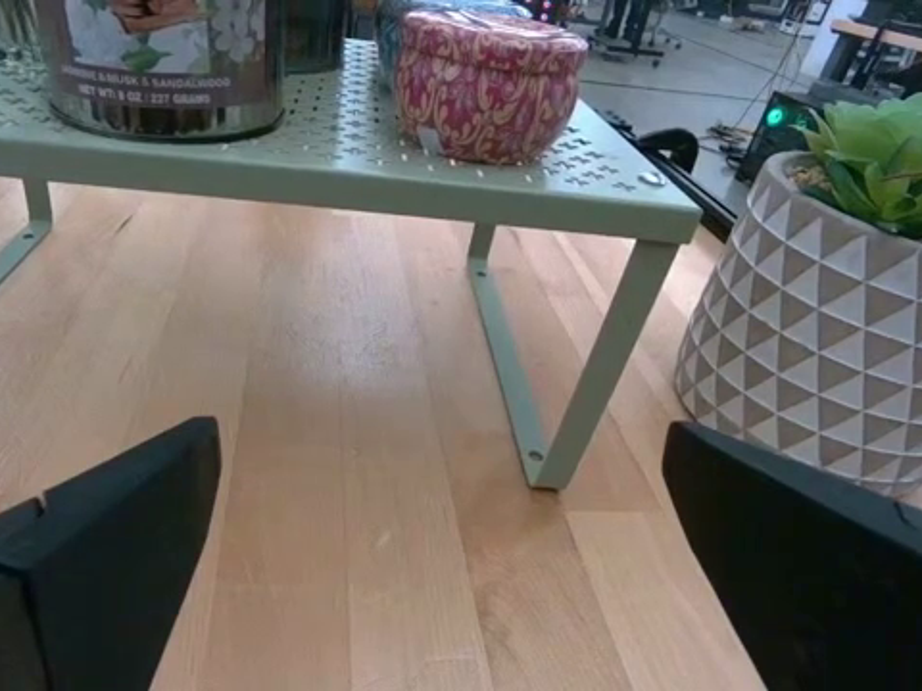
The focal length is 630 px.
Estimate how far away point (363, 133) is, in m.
0.213
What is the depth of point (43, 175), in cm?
17.9
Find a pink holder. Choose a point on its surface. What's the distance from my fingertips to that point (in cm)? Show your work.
Where the fingertips would meet: pixel (454, 454), depth ~ 10.9 cm
Pink holder: pixel (490, 66), depth ~ 18.4 cm
Ahead = object depth - fingertip depth = 18.4 - 10.9 = 7.5 cm
Right of the fingertips ~ 1.8 cm
Down from the fingertips ~ -10.2 cm
Straight-line distance = sqrt(ahead**2 + right**2 + down**2) = sqrt(7.5**2 + 1.8**2 + (-10.2)**2) = 12.8 cm
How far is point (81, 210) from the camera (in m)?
0.430
